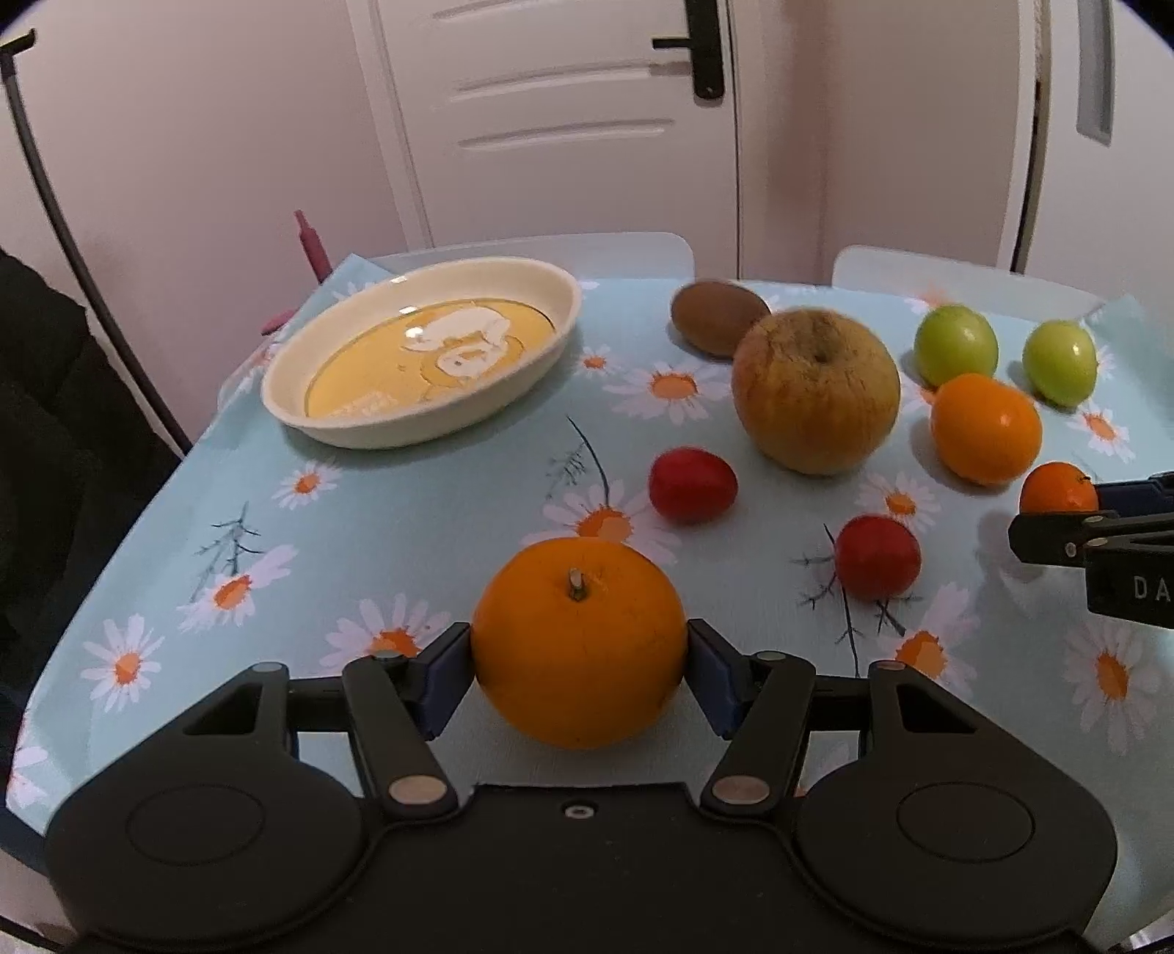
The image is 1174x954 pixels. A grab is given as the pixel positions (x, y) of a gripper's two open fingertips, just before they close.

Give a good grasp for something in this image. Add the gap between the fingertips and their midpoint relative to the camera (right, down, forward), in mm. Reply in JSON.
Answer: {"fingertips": [[822, 539], [916, 608]], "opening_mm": 46, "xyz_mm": [106, 23, 182]}

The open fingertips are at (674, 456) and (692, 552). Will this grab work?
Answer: Yes

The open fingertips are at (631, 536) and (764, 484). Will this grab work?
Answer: No

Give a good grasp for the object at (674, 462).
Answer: [[637, 468], [757, 528]]

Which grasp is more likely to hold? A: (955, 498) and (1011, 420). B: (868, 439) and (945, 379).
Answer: A

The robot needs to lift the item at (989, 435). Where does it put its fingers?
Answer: [[915, 412], [1034, 495]]

